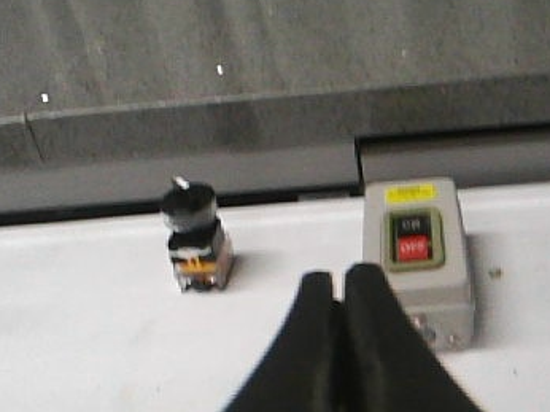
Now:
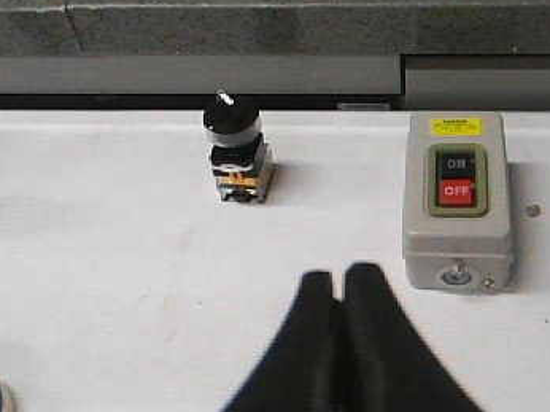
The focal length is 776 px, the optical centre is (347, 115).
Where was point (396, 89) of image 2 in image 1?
[354, 177]
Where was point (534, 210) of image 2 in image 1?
[496, 273]
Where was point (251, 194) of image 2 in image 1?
[211, 282]
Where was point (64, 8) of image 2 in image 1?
[24, 119]
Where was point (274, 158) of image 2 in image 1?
[234, 249]
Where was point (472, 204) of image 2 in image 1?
[429, 257]
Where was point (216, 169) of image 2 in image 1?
[174, 256]
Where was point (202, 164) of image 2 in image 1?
[161, 259]
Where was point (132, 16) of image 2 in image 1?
[92, 119]
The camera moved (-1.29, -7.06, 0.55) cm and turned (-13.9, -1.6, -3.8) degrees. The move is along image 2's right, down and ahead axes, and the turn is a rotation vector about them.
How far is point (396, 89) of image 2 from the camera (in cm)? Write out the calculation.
Match in image 1: (354, 177)
Lens distortion: small
Corrected for the turn = (354, 177) rotated by (13.9, 1.6, 3.8) degrees = (378, -11)
Disparity in y = -11 - 89 = -100 px
Pixels from centre = -11 - 115 = -126 px
Depth = (focal length * move down - pixels from centre * move ahead) / disparity = (776 * (-7.06) - (-126) * 0.55) / (-100) = (-5478.56 - (-69.3)) / (-100) = -5409.26 / (-100) = 54.1 cm
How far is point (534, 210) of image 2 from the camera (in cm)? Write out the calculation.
Match in image 1: (496, 273)
Lens distortion: small
Corrected for the turn = (496, 273) rotated by (13.9, 1.6, 3.8) degrees = (511, 93)
Disparity in y = 93 - 210 = -117 px
Pixels from centre = 93 - 115 = -22 px
Depth = (focal length * move down - pixels from centre * move ahead) / disparity = (776 * (-7.06) - (-22) * 0.55) / (-117) = (-5478.56 - (-12.1)) / (-117) = -5466.46 / (-117) = 46.7 cm
